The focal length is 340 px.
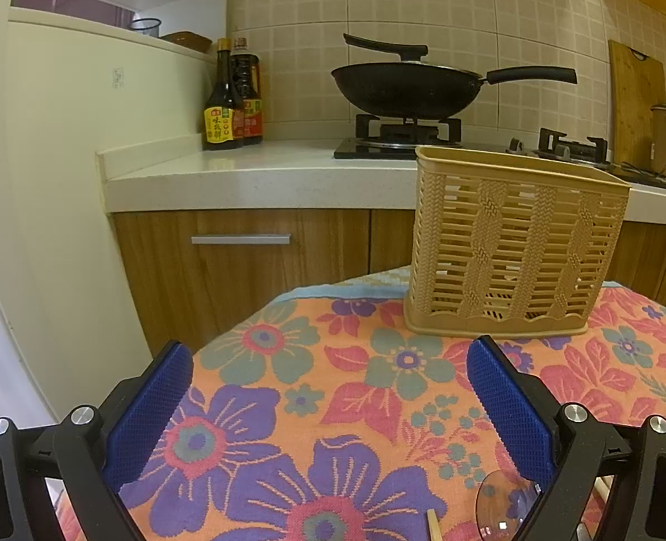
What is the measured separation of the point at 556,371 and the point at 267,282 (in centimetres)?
38.1

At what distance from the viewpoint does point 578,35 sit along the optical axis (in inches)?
27.57

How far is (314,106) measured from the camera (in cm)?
90.0

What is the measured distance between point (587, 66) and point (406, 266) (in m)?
1.049

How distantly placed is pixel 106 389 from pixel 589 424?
0.586 meters

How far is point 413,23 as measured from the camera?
77.3 centimetres

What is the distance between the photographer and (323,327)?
11.42 inches

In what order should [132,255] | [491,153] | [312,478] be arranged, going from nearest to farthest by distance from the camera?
[312,478] < [491,153] < [132,255]

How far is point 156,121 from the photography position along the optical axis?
0.548 meters

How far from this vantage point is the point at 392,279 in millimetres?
367

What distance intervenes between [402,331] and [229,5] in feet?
3.380

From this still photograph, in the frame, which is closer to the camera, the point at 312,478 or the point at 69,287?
the point at 312,478

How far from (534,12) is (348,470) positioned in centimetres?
121.5

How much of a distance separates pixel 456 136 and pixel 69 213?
0.725 metres

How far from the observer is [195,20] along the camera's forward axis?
30.12 inches

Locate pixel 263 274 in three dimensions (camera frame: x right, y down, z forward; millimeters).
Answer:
(-97, 6, 478)

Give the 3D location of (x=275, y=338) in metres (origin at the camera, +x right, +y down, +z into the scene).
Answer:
(-0.047, 0.056, 0.274)

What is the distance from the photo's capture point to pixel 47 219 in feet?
1.047

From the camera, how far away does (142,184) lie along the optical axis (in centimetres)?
42.0

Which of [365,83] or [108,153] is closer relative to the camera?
[108,153]

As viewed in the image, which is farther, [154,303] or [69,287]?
[154,303]

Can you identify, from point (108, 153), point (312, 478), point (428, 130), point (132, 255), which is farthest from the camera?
point (428, 130)

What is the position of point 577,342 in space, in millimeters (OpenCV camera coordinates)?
(220, 69, 248)
